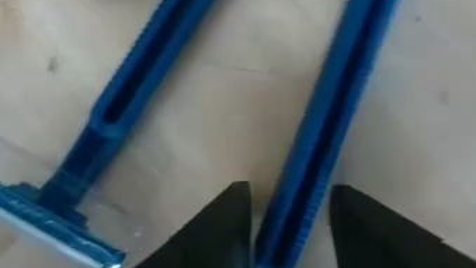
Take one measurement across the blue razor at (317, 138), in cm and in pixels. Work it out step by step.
Actual span ≈ 1.0 cm
Edge pixels: (297, 131), (342, 148)
Apparent span = √((342 − 297)² + (148 − 131)²) = 48 px
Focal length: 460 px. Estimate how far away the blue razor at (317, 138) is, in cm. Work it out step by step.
Distance = focal length × actual span ÷ apparent span = 460 × 1.0 ÷ 48 = 9.6 cm
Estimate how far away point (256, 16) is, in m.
0.10
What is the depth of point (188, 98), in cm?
10.3
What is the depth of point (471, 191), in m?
0.10
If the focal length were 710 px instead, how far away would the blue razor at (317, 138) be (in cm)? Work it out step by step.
Distance = focal length × actual span ÷ apparent span = 710 × 1.0 ÷ 48 = 14.8 cm
